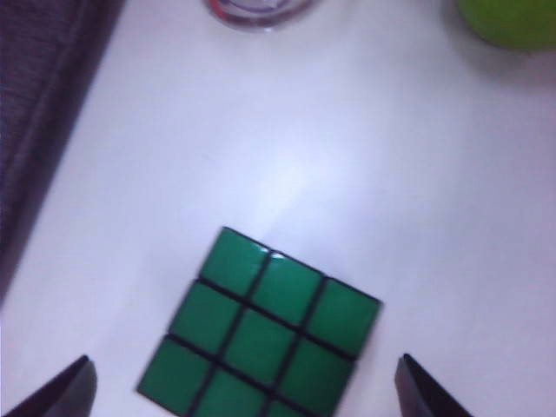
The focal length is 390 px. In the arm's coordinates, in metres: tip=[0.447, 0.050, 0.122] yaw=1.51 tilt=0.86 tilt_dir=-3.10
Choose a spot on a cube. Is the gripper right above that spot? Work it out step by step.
Cube: at (284, 291)
Going straight down, the gripper lands at: (264, 355)
Gap right in the image ≈ 0.006 m
Gap up in the image ≈ 0.019 m
Image right, in the arm's axes = (cos(yaw), sin(yaw)) = (cos(1.51), sin(1.51)) = (0.061, 0.998)
Image up, in the arm's axes = (-sin(yaw), cos(yaw)) = (-0.998, 0.061)
Move = gap right × image right + gap up × image up = 0.006 × (0.061, 0.998) + 0.019 × (-0.998, 0.061) = (-0.019, 0.007) m
Target = tip + move = (0.447, 0.050) + (-0.019, 0.007) = (0.428, 0.057) m
Distance to move = √((-0.019)² + 0.007²) = 0.02025 m
Lined up (within 0.02 m)? 0.02025 ≥ 0.02, so no
